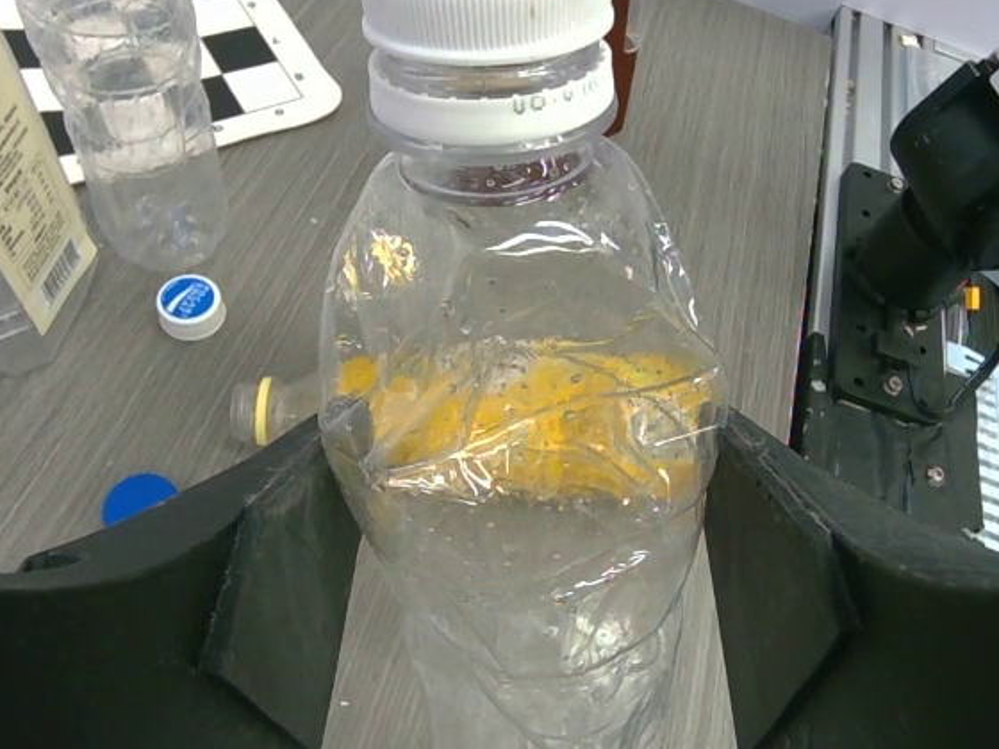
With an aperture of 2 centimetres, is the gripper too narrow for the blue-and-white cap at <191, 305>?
Yep.
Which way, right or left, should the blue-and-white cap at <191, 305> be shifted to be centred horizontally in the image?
Right.
